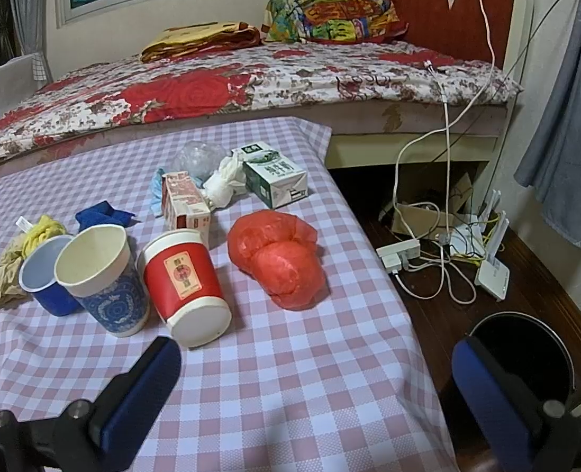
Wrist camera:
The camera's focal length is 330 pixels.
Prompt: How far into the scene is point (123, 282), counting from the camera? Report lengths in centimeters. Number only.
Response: 23.5

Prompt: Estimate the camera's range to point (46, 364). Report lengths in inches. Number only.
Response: 9.0

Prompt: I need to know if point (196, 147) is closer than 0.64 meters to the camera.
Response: Yes.

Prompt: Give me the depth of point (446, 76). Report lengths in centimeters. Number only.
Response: 74.0

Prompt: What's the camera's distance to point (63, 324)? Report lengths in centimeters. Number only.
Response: 27.3

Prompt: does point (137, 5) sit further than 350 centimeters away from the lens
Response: No.

